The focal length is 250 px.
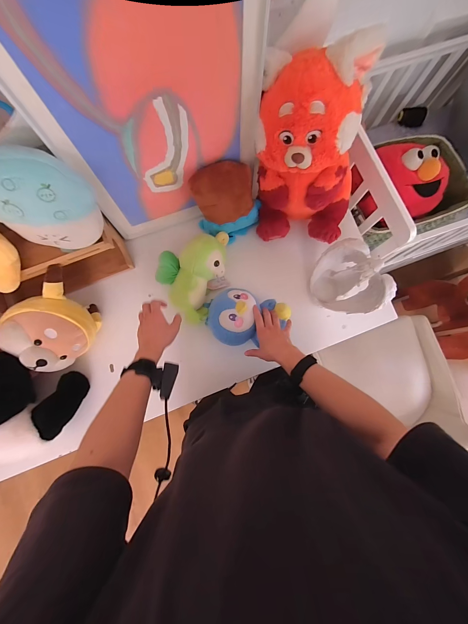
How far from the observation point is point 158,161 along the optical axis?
0.553m

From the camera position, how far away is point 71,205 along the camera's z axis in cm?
48.0

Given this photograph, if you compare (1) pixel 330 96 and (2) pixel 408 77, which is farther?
(2) pixel 408 77

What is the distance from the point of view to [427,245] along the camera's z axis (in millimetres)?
964

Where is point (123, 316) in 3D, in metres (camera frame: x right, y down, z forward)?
(-0.339, 0.013, 0.782)

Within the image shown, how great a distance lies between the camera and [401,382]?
1.078 metres

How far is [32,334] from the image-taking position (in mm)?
571

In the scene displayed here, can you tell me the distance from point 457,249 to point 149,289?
1.758 metres

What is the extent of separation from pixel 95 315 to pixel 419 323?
1.223 meters

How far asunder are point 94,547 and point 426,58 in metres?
1.492

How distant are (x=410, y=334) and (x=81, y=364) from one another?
1242mm

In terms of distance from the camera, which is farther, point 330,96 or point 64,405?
point 64,405

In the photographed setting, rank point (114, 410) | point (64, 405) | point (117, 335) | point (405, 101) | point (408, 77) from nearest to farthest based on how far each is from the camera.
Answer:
point (114, 410) < point (64, 405) < point (117, 335) < point (408, 77) < point (405, 101)

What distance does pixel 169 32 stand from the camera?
37.3 centimetres

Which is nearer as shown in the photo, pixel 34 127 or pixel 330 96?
pixel 34 127

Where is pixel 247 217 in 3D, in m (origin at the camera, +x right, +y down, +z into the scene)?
(0.037, -0.262, 0.704)

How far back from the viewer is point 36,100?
0.384 m

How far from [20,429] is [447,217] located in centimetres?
141.6

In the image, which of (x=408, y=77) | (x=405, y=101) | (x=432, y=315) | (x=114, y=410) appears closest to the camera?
(x=114, y=410)

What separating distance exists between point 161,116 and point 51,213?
0.271 m

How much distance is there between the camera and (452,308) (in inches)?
49.13

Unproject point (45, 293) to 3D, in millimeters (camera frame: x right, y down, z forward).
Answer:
(-432, -42, 583)

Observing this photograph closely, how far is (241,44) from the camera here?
16.00 inches
